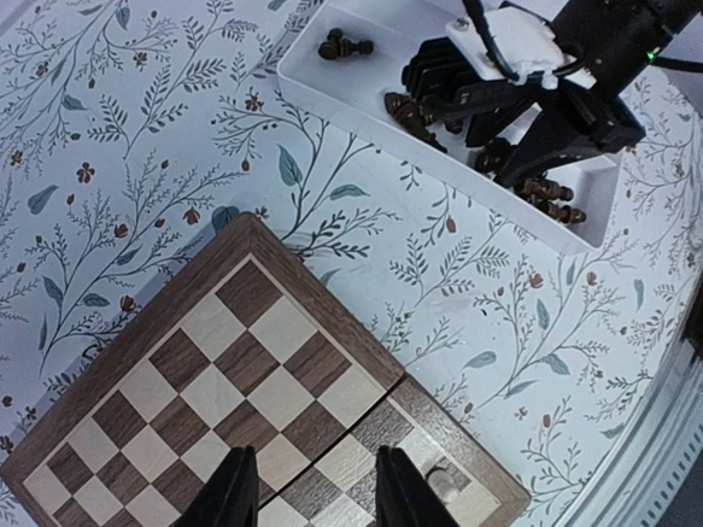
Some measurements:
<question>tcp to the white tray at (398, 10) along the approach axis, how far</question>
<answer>approx. 30.7 centimetres</answer>
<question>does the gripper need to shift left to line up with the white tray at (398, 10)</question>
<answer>no</answer>
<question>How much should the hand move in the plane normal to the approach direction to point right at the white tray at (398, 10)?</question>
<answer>right by 6.9 centimetres, up by 14.8 centimetres</answer>
